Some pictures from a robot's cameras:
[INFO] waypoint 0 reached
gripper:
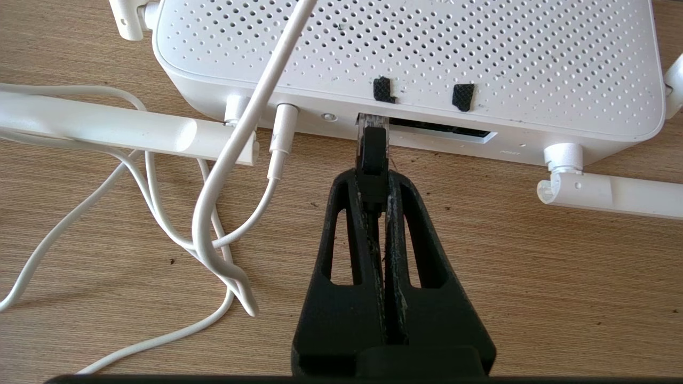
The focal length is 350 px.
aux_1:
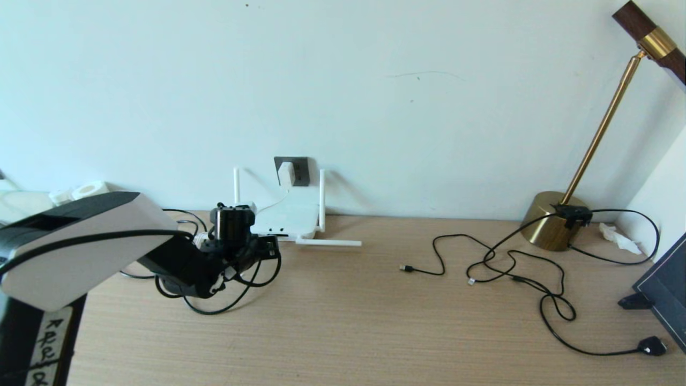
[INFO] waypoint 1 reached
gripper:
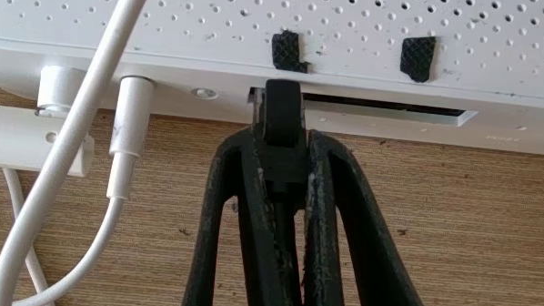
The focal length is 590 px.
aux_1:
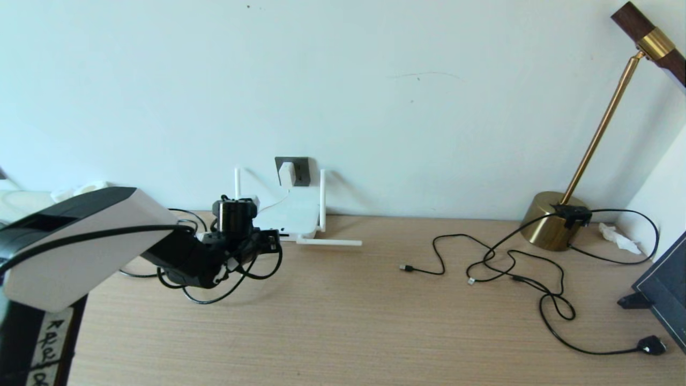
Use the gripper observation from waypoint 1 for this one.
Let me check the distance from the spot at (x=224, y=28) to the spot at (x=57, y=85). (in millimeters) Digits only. 41
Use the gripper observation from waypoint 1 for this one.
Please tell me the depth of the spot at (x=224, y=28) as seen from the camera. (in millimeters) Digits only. 134
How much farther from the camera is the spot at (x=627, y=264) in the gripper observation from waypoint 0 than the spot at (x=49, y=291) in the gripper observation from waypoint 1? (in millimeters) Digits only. 26
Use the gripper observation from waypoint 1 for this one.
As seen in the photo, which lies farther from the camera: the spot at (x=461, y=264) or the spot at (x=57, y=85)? spot at (x=461, y=264)
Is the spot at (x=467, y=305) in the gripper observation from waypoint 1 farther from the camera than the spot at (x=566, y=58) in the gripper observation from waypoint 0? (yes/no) yes
